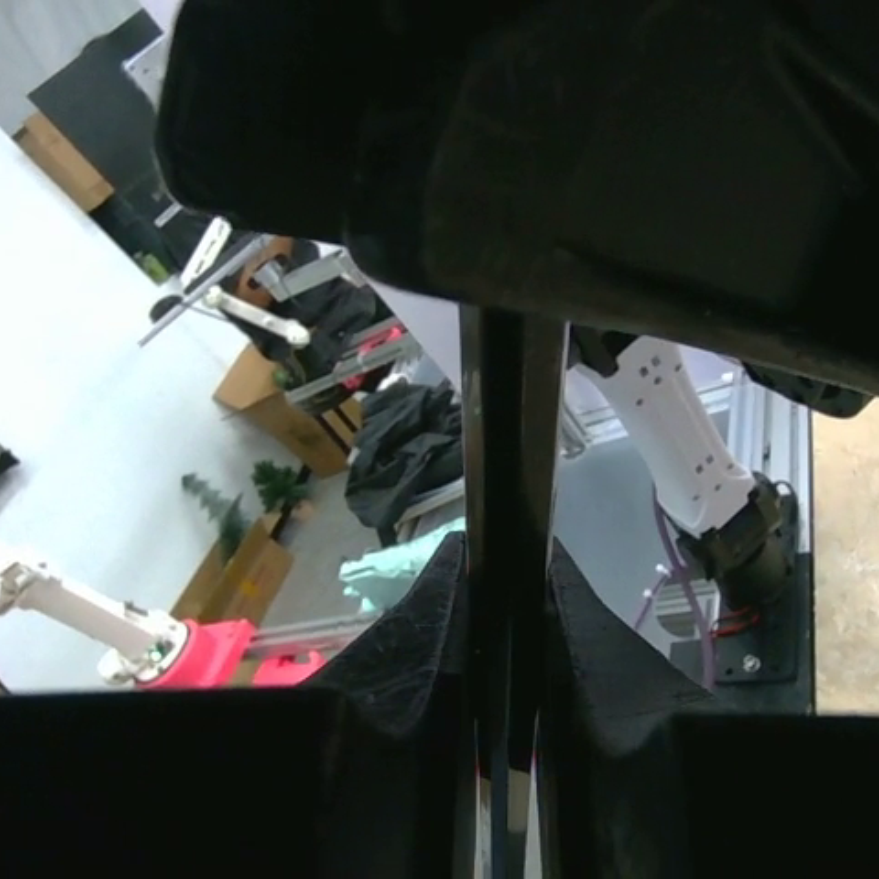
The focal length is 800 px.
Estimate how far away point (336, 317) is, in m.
1.887
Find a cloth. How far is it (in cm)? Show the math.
Position in the image: (409, 434)
Endpoints: (402, 512), (407, 384)
Size in the image = sqrt((407 - 402)^2 + (512 - 384)^2) = 128 px
Real size: about 17.7 cm
Distance from the camera = focal length * real size / size in the image = 800 * 17.7 / 128 = 110.6 cm
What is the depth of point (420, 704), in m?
0.074
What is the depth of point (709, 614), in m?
0.729
